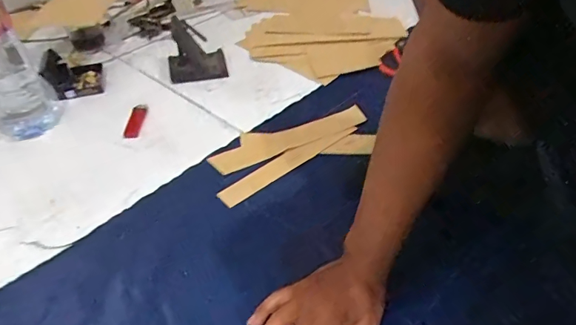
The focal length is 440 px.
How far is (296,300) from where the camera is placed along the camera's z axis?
0.447 m

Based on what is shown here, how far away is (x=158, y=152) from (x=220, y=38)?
1.284 ft

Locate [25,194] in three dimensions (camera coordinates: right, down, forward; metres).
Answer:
(-0.368, 0.044, 0.610)

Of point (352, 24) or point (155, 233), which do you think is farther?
point (352, 24)

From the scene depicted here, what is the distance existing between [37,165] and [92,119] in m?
0.125

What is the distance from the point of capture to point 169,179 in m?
0.643

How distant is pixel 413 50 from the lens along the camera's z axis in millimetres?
401

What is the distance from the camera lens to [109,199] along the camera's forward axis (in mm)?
609

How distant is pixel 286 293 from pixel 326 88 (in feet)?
1.478

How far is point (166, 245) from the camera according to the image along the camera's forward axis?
1.799 ft

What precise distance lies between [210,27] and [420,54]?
0.737m

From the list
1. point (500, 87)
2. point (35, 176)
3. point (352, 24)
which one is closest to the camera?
point (500, 87)

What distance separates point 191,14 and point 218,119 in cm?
44.5

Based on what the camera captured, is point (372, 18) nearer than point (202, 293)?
No

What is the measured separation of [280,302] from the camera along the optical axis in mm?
458

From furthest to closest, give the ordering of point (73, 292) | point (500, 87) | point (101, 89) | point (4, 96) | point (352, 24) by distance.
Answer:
point (352, 24) → point (101, 89) → point (4, 96) → point (73, 292) → point (500, 87)

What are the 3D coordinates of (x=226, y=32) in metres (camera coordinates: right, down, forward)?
(-0.141, -0.296, 0.993)

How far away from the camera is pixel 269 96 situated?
0.797 m

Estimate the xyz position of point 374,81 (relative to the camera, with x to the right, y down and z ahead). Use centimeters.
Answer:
(15.8, -14.6, 79.2)

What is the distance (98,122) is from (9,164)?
14.5cm

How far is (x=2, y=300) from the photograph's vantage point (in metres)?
0.494

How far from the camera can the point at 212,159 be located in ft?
2.196
